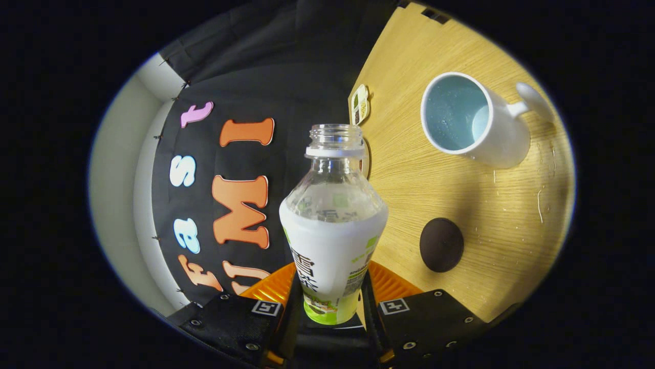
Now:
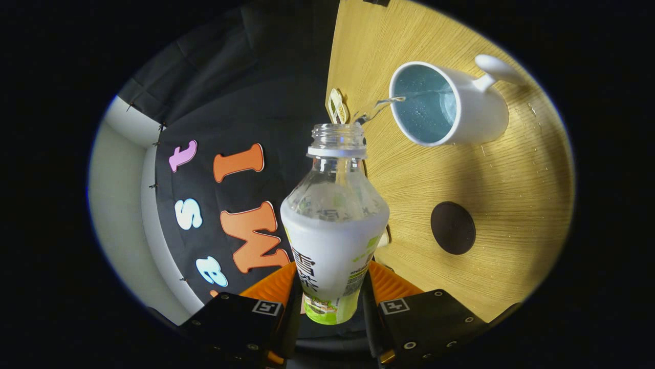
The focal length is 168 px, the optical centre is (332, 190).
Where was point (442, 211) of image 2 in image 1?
[435, 227]
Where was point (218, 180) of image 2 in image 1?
[222, 144]
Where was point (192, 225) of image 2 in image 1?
[183, 183]
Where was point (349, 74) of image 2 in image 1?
[384, 73]
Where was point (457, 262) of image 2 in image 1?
[435, 280]
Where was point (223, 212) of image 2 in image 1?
[217, 176]
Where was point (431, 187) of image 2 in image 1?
[431, 201]
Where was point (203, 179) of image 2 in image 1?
[208, 140]
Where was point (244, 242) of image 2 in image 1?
[229, 211]
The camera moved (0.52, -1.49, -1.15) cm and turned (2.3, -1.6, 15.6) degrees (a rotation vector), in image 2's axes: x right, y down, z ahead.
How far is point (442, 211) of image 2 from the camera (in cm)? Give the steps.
In image 1: (435, 227)
Lens distortion: too large to triangulate
Depth ≈ 28.4 cm
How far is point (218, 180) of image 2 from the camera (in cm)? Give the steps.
In image 1: (222, 144)
Lens distortion: too large to triangulate
Depth ≈ 73.6 cm
